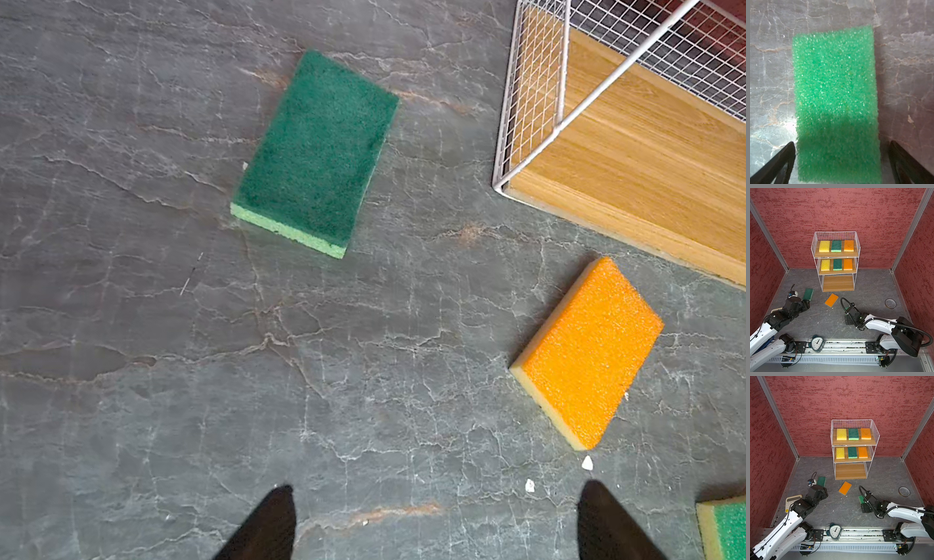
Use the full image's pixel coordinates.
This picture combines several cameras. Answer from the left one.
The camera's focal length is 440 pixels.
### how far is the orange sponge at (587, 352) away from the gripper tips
Looks like 23.6 centimetres.

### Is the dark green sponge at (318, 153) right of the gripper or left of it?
Left, I think.

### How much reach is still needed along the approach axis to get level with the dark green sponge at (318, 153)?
21.1 centimetres along the approach axis.

